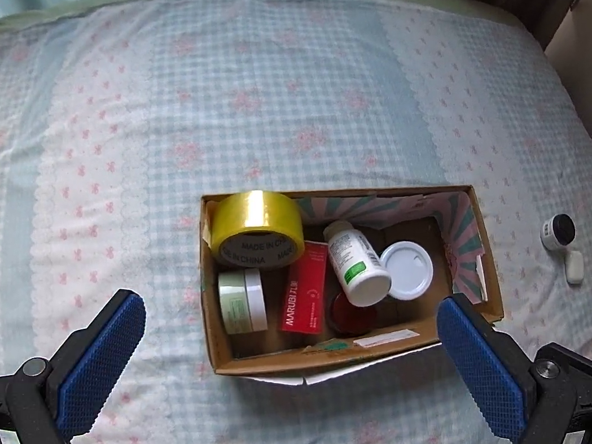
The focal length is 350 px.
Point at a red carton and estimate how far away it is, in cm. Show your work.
Pixel: (303, 302)
Opposite edges: (301, 332), (308, 241)
Apparent size = √((308 − 301)² + (332 − 241)²) = 91 px
Physical size ≈ 10.3 cm
Depth = focal length × physical size ÷ apparent size = 350 × 10.3 ÷ 91 = 39.6 cm
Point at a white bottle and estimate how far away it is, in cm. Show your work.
Pixel: (365, 282)
Opposite edges: (335, 273), (375, 251)
Apparent size = √((375 − 335)² + (273 − 251)²) = 46 px
Physical size ≈ 4.7 cm
Depth = focal length × physical size ÷ apparent size = 350 × 4.7 ÷ 46 = 35.8 cm
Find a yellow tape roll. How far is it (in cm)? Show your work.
Pixel: (256, 228)
Opposite edges: (210, 229), (302, 229)
Apparent size = 302 − 210 = 92 px
Physical size ≈ 9.0 cm
Depth = focal length × physical size ÷ apparent size = 350 × 9.0 ÷ 92 = 34.2 cm
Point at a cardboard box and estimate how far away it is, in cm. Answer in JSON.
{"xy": [419, 215], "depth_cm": 44.9}
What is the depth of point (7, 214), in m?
0.385
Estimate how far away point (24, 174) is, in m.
0.411
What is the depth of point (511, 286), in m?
0.447
